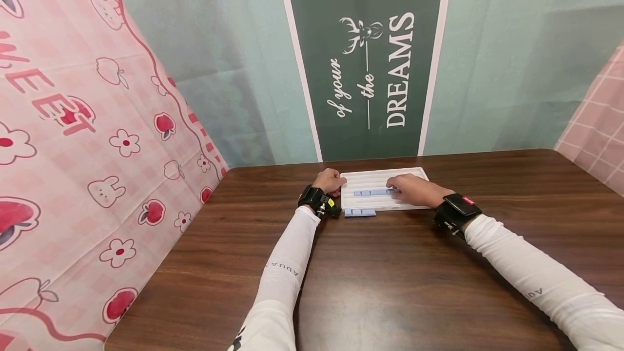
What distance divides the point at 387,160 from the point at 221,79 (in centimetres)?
54.5

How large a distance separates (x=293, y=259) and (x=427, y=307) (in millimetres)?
235

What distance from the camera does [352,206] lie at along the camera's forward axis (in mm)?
563

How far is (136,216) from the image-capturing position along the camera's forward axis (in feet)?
1.595

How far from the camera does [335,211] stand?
1.787 ft

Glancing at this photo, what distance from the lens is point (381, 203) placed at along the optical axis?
552mm

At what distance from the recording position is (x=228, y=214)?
0.630 m

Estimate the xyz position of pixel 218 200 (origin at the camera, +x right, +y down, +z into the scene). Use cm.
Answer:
(-27.4, 8.4, 69.6)

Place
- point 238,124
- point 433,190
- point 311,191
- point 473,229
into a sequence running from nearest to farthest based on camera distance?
1. point 473,229
2. point 433,190
3. point 311,191
4. point 238,124

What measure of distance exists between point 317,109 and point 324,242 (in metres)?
0.404

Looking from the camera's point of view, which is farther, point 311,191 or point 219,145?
point 219,145

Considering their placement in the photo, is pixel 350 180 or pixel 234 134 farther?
pixel 234 134

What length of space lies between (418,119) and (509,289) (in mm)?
458

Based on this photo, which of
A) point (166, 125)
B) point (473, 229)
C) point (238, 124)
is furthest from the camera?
point (238, 124)

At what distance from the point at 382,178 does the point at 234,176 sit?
0.497 meters

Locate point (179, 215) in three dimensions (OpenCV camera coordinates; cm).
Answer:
(-34.7, 12.0, 61.0)

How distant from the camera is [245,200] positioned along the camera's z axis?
670 mm

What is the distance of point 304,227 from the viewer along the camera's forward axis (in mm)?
466

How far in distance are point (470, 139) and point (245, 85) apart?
659 millimetres

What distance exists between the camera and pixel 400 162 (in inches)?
26.96

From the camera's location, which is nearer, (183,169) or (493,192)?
(493,192)

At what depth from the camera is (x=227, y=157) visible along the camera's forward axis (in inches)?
31.50

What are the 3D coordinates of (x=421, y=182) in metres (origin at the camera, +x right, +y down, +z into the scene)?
(0.240, 0.014, 0.471)
